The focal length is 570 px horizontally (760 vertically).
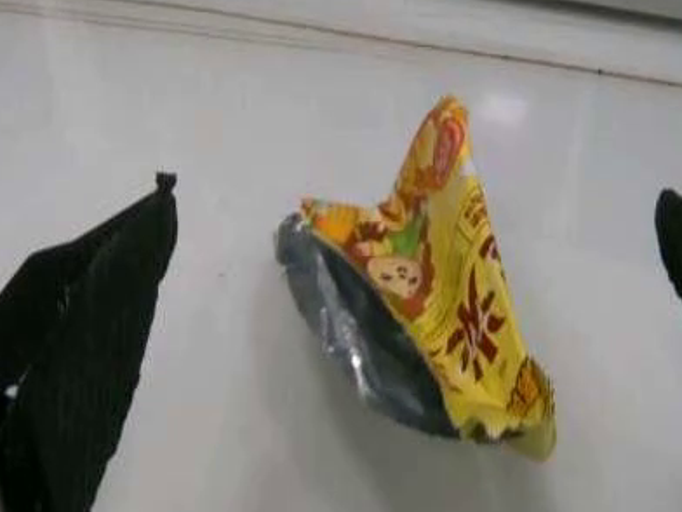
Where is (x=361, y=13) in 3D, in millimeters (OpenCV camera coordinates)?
(12, -109, 330)

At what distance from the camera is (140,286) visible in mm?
103

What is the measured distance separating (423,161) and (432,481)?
0.064 metres

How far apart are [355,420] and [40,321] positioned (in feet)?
0.294

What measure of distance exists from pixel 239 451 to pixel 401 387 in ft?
0.147

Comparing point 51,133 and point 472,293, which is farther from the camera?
point 51,133

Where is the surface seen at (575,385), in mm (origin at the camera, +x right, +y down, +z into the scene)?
(64, 27, 155)

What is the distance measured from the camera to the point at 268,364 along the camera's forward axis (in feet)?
0.541

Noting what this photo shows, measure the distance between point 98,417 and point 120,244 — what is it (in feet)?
0.069

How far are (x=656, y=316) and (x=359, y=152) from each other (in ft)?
0.390

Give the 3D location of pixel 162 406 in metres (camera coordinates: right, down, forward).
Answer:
(-0.048, 0.030, 0.157)

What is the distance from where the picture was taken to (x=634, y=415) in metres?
0.147

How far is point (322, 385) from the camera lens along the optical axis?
15.9 cm

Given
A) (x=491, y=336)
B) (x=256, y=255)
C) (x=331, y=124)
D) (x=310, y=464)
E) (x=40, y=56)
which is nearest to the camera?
(x=491, y=336)

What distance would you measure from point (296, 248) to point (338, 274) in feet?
0.045

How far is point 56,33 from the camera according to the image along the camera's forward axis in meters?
0.328

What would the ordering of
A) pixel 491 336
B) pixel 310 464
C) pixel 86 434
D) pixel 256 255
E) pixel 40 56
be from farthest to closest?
pixel 40 56 > pixel 256 255 > pixel 310 464 > pixel 491 336 > pixel 86 434

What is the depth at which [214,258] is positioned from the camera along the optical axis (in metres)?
0.195

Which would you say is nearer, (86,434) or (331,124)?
(86,434)

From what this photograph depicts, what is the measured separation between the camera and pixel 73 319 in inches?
3.18

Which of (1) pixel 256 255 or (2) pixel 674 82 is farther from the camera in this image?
(2) pixel 674 82

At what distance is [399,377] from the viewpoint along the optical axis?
133 mm

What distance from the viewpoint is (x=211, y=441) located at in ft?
0.491
